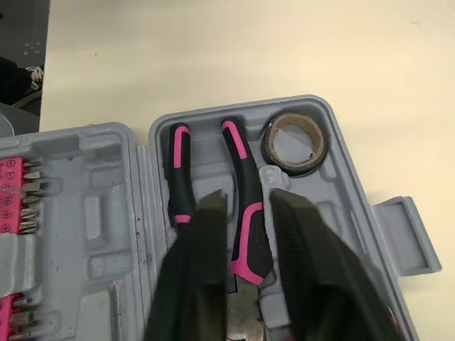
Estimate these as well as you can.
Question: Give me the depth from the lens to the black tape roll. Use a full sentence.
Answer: The black tape roll has a depth from the camera of 7.2 inches.

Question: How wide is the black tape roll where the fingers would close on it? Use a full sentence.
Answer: The width of the black tape roll is 1.6 inches.

